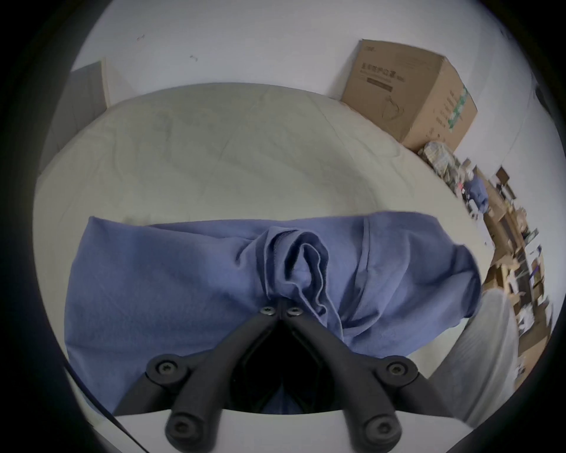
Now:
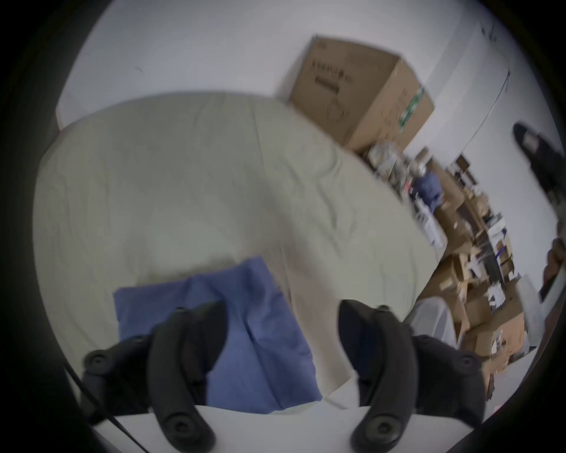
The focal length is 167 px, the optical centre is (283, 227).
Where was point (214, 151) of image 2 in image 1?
[290, 118]
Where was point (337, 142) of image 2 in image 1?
[395, 139]
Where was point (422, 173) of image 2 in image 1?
[470, 177]
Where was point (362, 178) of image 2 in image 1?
[423, 170]
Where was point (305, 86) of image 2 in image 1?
[357, 86]
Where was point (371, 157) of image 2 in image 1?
[427, 154]
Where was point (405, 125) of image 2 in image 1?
[453, 127]
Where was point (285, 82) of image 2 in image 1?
[337, 83]
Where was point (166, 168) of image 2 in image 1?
[243, 121]
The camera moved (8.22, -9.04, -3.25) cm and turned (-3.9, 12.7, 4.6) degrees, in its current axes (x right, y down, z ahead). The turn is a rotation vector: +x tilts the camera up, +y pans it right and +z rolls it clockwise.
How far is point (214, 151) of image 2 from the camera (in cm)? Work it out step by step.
Match in image 1: (290, 118)
Lens distortion: too large to triangulate
Depth ~ 33.1 cm
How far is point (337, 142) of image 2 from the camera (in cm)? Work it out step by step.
Match in image 1: (395, 139)
Lens distortion: too large to triangulate
Depth ~ 64.7 cm
